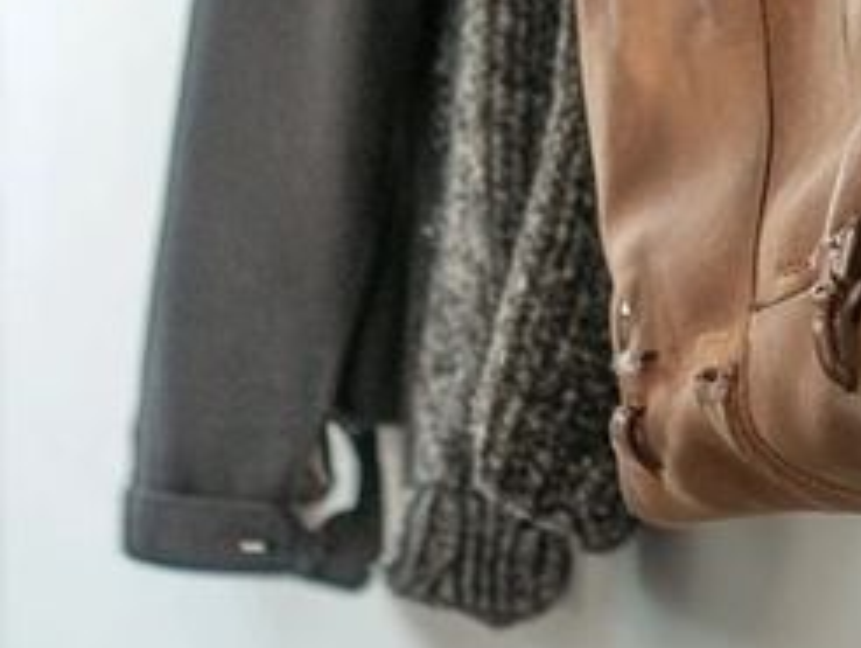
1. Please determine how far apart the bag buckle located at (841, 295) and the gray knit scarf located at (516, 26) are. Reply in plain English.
approx 0.4 m
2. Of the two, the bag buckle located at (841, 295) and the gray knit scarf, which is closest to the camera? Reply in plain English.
the bag buckle
